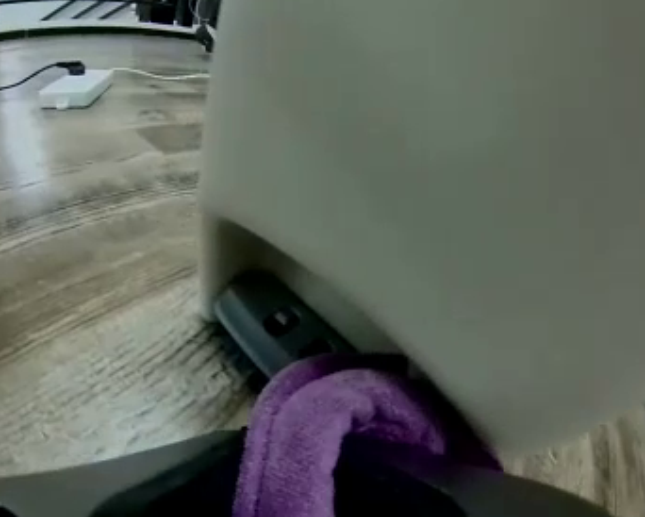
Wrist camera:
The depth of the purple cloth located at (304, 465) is 0.07 m.
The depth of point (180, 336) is 0.15 m.
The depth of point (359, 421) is 0.08 m.
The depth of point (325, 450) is 0.07 m.
